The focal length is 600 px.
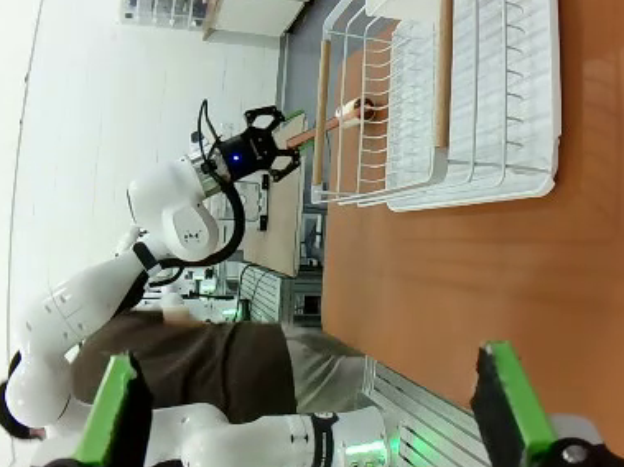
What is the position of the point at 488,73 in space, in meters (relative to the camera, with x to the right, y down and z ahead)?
(0.219, -0.199, 0.703)

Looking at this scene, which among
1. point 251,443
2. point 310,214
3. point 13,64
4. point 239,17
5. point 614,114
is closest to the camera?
point 614,114

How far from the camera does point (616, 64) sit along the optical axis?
0.485 metres

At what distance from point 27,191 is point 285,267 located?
90.52 inches

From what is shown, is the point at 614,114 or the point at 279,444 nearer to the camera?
the point at 614,114

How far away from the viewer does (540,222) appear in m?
0.593

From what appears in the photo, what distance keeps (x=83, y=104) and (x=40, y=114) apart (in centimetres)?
29.3

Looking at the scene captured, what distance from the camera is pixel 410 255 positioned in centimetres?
89.6

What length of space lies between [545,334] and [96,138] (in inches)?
141.05

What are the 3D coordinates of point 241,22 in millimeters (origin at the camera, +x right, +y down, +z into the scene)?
(-507, -1497, 4030)

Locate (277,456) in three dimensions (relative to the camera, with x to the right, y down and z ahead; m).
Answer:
(-0.058, 0.371, 0.945)

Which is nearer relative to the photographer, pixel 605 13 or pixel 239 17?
pixel 605 13

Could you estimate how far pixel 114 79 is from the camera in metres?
3.718

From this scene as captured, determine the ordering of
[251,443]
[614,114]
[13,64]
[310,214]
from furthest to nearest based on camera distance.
[13,64] > [310,214] > [251,443] > [614,114]

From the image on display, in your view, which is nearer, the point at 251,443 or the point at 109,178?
the point at 251,443

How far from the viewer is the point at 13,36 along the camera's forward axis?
3.467 meters

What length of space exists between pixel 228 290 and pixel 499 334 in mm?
2213

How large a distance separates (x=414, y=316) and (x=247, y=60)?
3483 millimetres

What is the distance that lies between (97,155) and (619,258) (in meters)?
3.639

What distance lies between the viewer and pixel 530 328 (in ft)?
1.967

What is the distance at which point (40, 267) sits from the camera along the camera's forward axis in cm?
353.2

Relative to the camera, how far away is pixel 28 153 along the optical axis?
11.530 feet

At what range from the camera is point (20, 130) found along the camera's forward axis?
3.489 m
